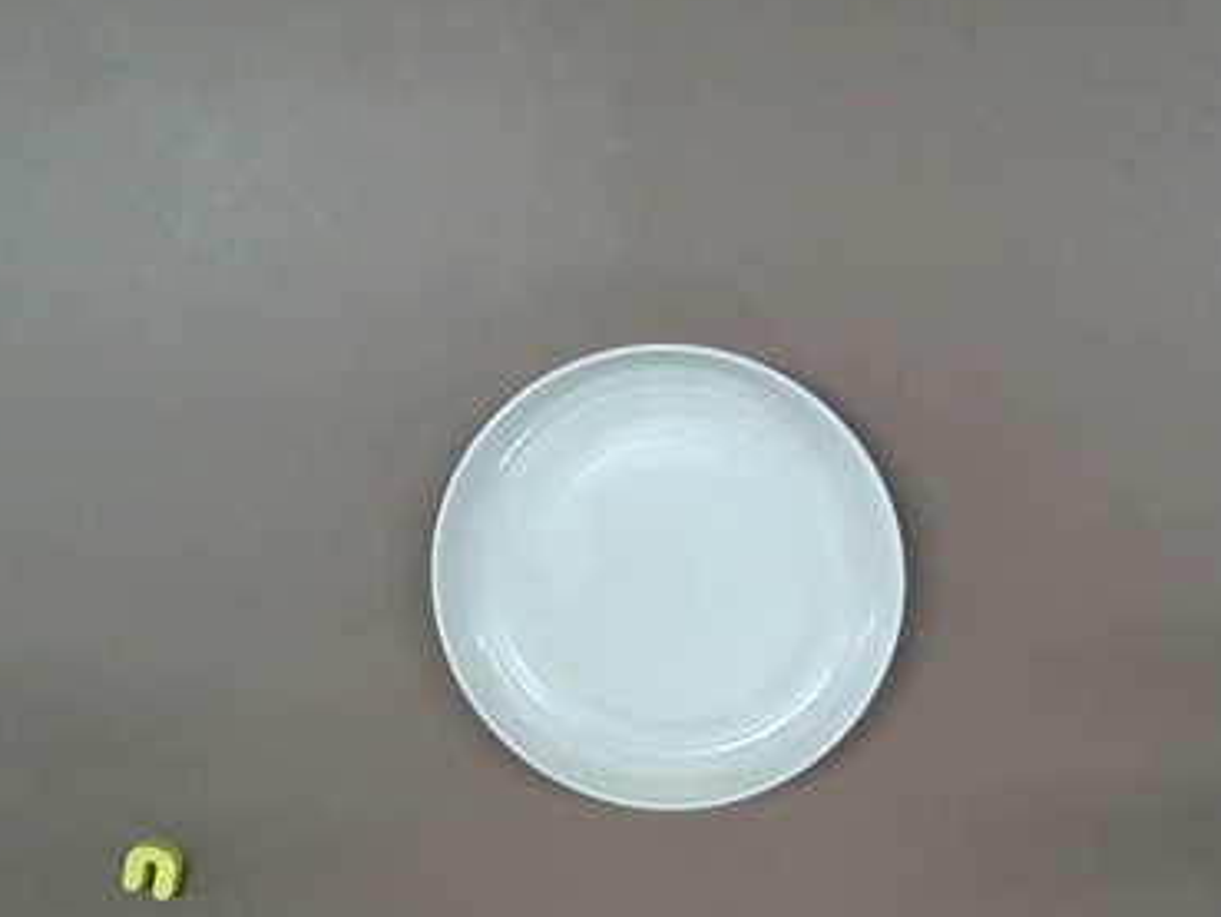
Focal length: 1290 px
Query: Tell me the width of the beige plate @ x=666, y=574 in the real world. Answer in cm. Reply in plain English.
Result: 19.8 centimetres wide.
